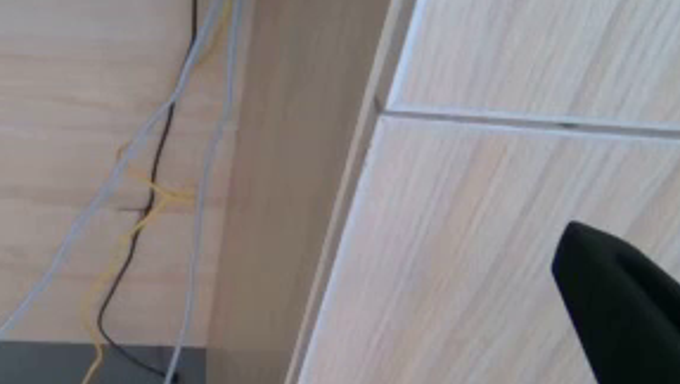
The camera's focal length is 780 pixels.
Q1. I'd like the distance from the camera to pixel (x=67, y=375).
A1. 1170 millimeters.

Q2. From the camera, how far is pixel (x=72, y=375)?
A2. 1171 millimeters.

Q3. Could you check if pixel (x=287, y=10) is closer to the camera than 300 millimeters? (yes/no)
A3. No.

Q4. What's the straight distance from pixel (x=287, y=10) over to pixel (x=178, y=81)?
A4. 317 millimeters.

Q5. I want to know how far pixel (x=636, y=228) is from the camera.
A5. 468 millimeters.

